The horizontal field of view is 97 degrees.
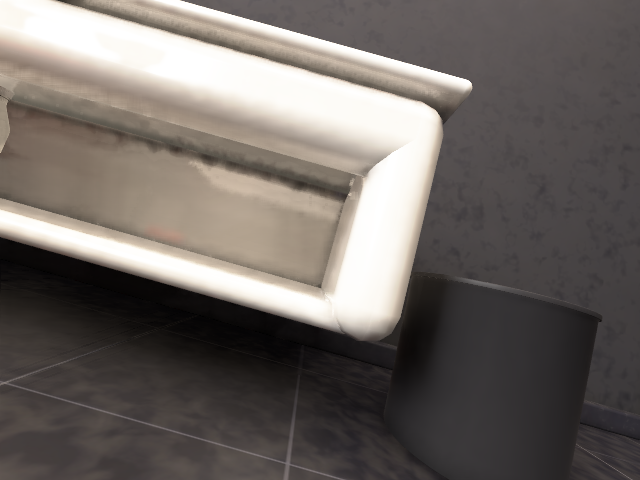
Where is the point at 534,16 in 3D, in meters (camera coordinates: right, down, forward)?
(0.962, -1.002, 1.279)

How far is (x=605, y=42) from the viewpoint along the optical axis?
1273mm

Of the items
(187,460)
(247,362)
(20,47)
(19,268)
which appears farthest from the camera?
(19,268)

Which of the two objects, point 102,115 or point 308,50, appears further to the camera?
point 102,115

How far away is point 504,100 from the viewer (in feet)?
4.017

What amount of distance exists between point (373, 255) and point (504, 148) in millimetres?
1155

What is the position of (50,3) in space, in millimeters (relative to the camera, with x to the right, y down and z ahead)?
(-386, -339, 409)

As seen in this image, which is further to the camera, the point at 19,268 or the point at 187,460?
the point at 19,268

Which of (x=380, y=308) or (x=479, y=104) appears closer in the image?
(x=380, y=308)

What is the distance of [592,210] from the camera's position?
1175mm

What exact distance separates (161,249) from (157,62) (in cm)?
32.8

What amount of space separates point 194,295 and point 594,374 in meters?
1.544

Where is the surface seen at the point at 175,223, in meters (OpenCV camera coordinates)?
(-0.456, -0.052, 0.900)

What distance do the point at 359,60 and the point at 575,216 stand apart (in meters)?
1.267

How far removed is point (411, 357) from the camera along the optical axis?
55.6 centimetres

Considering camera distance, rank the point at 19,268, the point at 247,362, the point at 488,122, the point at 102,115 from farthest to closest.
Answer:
the point at 488,122
the point at 19,268
the point at 102,115
the point at 247,362

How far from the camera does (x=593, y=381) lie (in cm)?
109.1

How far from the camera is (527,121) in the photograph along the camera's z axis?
1216mm

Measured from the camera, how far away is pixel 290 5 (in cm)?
125.1

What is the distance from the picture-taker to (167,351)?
2.109ft

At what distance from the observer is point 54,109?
0.957 m

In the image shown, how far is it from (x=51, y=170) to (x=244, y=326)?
31.50 inches

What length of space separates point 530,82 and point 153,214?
5.239 feet
